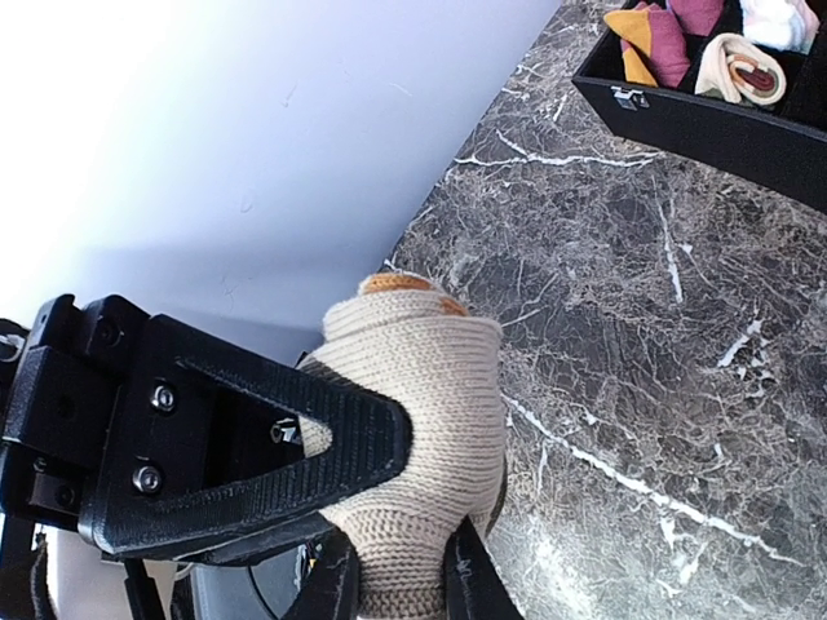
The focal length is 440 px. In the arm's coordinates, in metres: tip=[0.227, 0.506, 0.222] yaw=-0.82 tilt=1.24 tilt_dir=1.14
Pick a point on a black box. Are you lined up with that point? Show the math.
Black box: pixel (773, 147)
Going straight down, the gripper lands at: (403, 535)
Gap right in the image: about 0.155 m
Gap up in the image: about 0.173 m
Image right, in the arm's axes = (cos(yaw), sin(yaw)) = (cos(-0.82), sin(-0.82)) = (0.682, -0.731)
Image up, in the arm's axes = (-sin(yaw), cos(yaw)) = (0.731, 0.682)
Move = gap right * image right + gap up * image up = 0.155 * (0.682, -0.731) + 0.173 * (0.731, 0.682) = (0.232, 0.005) m
Goal = tip + move = (0.227, 0.506) + (0.232, 0.005) = (0.459, 0.511) m
Length of the move = sqrt(0.232^2 + 0.005^2) = 0.232 m
Lined up (within 0.02 m)? 0.232 >= 0.02, so no
